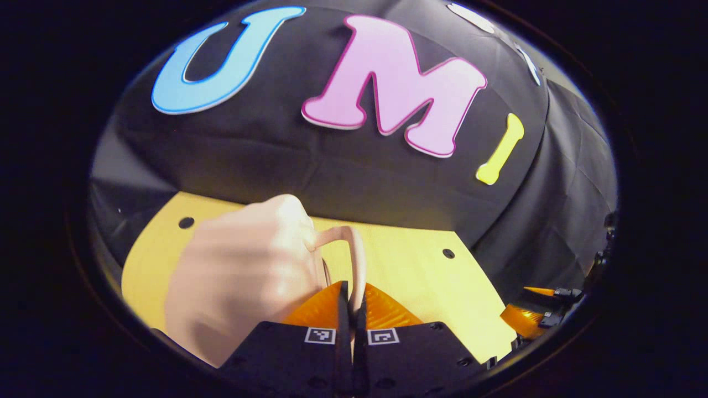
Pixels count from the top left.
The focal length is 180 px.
Which object, the surface at <238, 192> or the surface at <287, 160>, has more distance to the camera? Tell me briefly.
The surface at <238, 192> is deeper.
Distance of the surface at <411, 307> from the lens? Tell me briefly.
Estimated at 36.1 centimeters.
Say the depth of the surface at <471, 220>. Tell me briefly.
Estimated at 70.3 centimeters.
Given 50 centimeters, is the surface at <225, 127> nearer the camera than that? Write 1 for yes and 0 for no.
1
